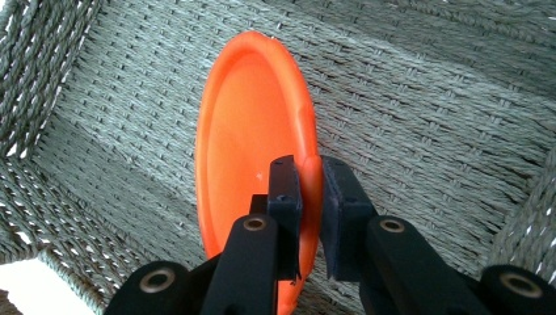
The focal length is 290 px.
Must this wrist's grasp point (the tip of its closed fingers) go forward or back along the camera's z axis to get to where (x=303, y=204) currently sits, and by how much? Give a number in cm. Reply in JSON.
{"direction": "back", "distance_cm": 2.2}

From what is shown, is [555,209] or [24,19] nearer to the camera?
[555,209]

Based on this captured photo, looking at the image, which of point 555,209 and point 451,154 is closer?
point 555,209

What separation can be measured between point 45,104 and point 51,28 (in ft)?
0.237

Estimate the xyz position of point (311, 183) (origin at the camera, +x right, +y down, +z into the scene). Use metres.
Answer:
(0.011, 0.008, 0.090)

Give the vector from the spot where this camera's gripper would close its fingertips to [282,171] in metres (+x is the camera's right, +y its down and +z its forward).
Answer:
(-0.007, -0.004, -0.019)

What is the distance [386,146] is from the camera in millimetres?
183

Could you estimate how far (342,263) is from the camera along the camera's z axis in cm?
7.8

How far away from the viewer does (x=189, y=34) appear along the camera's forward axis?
241mm

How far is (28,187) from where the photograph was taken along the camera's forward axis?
0.242 meters

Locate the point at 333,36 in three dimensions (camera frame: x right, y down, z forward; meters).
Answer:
(0.040, -0.086, 0.199)

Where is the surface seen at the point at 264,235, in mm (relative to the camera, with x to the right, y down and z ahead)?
(-3, 18, 68)

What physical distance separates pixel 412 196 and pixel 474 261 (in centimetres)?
4.8

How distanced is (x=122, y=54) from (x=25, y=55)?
75 millimetres

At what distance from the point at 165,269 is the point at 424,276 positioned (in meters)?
0.051

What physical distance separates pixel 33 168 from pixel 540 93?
403 mm

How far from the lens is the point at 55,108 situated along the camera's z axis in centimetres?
28.2

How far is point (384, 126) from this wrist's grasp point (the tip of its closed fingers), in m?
0.098

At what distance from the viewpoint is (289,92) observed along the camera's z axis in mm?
98

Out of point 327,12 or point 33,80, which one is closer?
point 327,12

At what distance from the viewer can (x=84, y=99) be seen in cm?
27.4

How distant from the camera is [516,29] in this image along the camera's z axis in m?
0.162

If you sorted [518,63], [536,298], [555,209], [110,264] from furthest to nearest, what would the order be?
[110,264] > [518,63] > [555,209] > [536,298]

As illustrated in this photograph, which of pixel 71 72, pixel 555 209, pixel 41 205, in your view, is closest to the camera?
pixel 555 209

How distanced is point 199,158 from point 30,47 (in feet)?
0.611

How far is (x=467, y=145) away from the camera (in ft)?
0.555

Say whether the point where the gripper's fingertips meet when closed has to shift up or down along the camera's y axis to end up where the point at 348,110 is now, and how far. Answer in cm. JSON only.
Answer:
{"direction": "up", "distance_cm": 4.0}
